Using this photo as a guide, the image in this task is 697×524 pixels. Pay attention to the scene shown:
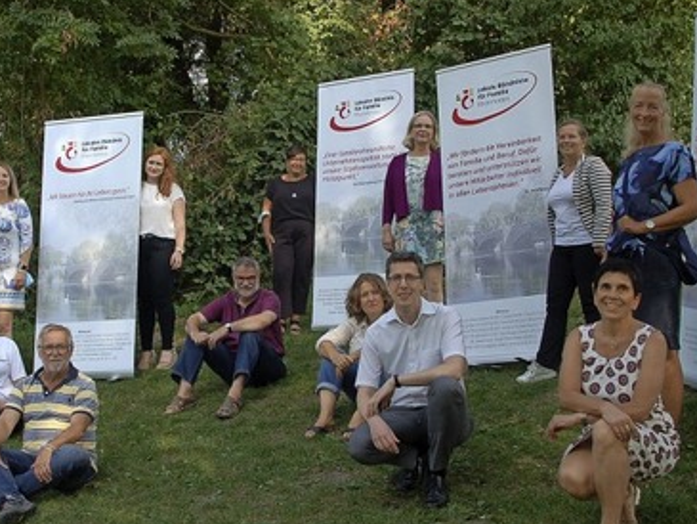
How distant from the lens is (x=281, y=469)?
5.26 metres

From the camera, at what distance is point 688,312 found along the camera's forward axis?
5917 millimetres

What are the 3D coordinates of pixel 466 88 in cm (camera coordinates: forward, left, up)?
(708, -77, 113)

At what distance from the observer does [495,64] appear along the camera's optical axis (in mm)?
6975

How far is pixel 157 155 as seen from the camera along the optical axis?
7707mm

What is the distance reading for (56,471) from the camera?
4.89 metres

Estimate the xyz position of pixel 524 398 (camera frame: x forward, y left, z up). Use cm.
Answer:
(608, -98, -76)

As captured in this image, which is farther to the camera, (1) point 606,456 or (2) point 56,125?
(2) point 56,125

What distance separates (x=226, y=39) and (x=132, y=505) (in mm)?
10235

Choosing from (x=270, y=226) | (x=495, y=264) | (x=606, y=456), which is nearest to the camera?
(x=606, y=456)

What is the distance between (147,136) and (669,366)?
915 cm

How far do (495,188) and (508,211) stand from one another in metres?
0.17

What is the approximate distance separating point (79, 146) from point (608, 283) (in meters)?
4.94

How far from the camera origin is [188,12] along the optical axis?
547 inches

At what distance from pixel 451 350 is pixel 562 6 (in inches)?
340

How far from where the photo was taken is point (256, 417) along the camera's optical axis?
6241mm

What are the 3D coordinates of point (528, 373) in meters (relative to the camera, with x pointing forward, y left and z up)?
(6.46, -1.06, -0.66)

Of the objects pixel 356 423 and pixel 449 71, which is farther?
pixel 449 71

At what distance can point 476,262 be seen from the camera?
701cm

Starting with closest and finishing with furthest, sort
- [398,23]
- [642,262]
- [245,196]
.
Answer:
[642,262] → [245,196] → [398,23]

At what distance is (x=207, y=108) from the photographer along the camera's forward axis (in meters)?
14.1

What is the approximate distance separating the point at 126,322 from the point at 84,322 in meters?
0.33

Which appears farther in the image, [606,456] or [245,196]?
[245,196]
